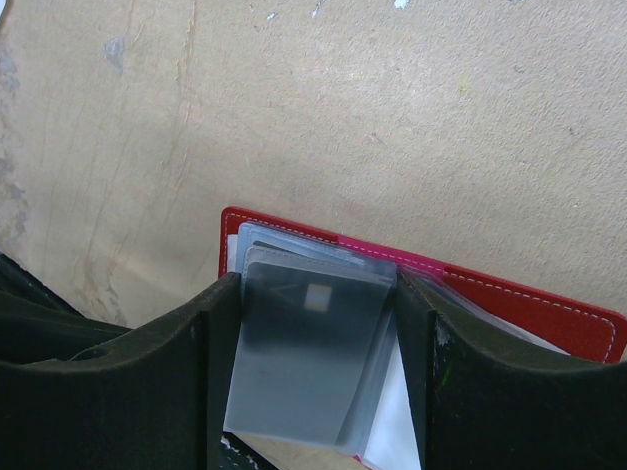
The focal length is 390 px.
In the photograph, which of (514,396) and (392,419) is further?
(392,419)

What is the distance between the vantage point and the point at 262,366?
15.4 centimetres

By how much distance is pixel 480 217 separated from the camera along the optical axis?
13.3 cm

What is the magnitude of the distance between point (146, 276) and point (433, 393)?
18.9 cm

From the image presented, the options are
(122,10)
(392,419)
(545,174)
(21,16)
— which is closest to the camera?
(545,174)

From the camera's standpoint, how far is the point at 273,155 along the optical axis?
0.555ft

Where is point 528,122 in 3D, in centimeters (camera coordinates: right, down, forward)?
(6.7, -3.5, 12.0)

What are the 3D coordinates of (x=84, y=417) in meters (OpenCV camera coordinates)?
(-0.032, 0.025, 0.054)

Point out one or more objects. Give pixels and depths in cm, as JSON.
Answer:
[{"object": "card holder", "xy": [515, 299], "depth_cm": 13.2}]

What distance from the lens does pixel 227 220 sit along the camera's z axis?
0.190 meters

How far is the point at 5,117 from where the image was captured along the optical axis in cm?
27.0

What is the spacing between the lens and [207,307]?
106 millimetres

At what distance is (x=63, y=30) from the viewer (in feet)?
0.718

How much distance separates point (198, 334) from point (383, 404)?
98 millimetres

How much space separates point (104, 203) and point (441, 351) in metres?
0.218

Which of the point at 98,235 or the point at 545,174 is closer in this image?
the point at 545,174

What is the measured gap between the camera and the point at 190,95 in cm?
18.4

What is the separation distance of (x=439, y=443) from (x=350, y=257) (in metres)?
0.077
